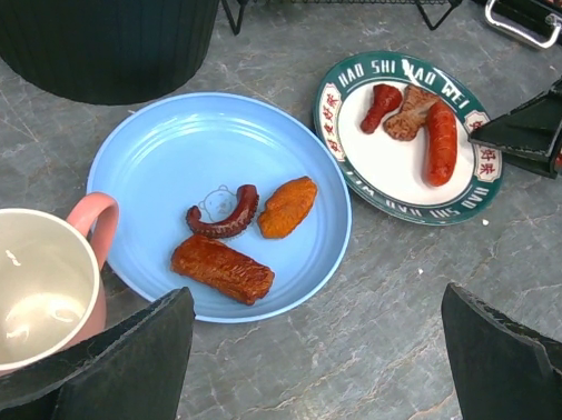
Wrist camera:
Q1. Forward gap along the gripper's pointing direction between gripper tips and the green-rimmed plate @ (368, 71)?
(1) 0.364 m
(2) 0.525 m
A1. (1) 0.364 m

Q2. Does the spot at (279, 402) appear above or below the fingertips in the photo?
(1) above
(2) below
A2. (2) below

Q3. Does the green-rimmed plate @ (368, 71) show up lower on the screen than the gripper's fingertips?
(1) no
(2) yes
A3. (1) no

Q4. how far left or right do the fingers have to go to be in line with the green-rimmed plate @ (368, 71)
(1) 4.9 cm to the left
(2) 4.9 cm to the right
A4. (2) 4.9 cm to the right

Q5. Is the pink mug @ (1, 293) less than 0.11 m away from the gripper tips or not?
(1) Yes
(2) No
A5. (2) No

